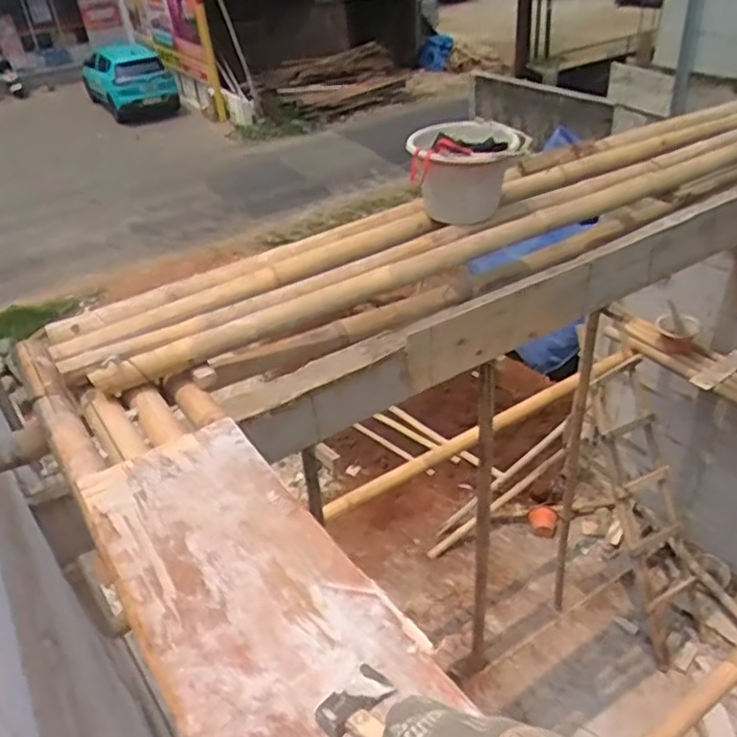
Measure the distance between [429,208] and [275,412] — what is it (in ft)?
3.075

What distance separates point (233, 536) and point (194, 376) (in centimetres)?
51.1

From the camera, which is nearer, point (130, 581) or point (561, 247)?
point (130, 581)

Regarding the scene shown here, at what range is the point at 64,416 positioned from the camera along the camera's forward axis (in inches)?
53.53

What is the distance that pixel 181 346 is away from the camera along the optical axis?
1.452 metres

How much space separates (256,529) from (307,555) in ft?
0.344

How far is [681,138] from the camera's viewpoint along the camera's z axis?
198.3 cm

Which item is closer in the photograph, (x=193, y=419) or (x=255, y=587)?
(x=255, y=587)

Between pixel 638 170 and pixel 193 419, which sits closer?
pixel 193 419

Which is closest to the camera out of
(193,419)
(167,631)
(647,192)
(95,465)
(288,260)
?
(167,631)

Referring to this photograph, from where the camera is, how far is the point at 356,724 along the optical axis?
79.1cm

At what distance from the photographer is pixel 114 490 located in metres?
1.154

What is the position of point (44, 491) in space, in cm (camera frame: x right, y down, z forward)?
(-96.9, 36.7, 200.2)

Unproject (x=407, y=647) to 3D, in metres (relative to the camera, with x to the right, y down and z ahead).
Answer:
(0.052, 0.374, 0.896)

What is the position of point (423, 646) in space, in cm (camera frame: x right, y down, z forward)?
(7.4, 37.4, 90.0)

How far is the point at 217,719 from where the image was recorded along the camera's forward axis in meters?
0.825

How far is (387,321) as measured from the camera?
75.74 inches

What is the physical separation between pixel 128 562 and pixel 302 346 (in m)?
0.921

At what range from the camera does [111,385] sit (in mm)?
1352

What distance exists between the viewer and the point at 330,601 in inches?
38.01

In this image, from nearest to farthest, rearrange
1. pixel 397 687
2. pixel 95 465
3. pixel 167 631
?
pixel 397 687 < pixel 167 631 < pixel 95 465

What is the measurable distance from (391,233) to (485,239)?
0.246 metres

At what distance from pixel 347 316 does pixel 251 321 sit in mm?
355
